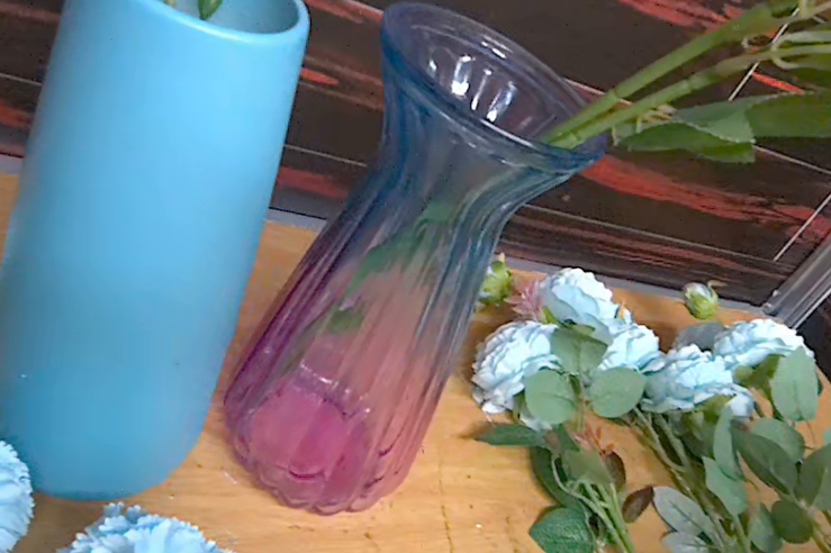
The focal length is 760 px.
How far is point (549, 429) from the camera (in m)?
0.488
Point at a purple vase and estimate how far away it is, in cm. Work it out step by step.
Location: (346, 364)
Edges: (313, 509), (511, 42)
Size in the image = √((511 − 313)² + (509 − 42)²) = 507 px
Real size ≈ 22.5 cm
Distance = focal length × real size / size in the image = 760 × 22.5 / 507 = 33.7 cm
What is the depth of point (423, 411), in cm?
36.8
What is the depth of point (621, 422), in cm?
55.3
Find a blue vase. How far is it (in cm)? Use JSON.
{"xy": [166, 88], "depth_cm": 23.0}
